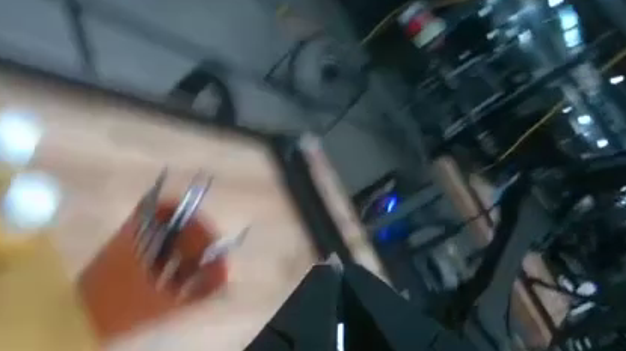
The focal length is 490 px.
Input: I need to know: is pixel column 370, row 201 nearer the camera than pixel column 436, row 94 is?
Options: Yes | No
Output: Yes
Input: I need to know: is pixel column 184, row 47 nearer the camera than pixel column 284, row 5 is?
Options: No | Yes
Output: Yes
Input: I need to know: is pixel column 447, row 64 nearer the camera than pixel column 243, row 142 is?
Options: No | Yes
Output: No
